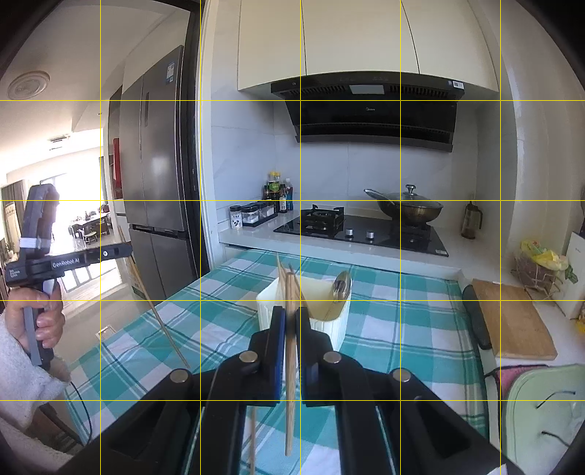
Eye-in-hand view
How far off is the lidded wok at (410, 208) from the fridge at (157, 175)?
124.2 cm
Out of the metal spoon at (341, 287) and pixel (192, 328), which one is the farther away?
pixel (192, 328)
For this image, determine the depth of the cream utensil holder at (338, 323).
35.9 cm
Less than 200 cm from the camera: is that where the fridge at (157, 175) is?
yes
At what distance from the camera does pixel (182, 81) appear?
72.4 cm
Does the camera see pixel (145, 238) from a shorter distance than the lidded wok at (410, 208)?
no
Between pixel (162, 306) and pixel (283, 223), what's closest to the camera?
pixel (162, 306)
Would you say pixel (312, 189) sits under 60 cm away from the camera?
no
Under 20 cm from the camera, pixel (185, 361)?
no
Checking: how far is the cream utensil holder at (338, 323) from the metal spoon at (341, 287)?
9.0 cm
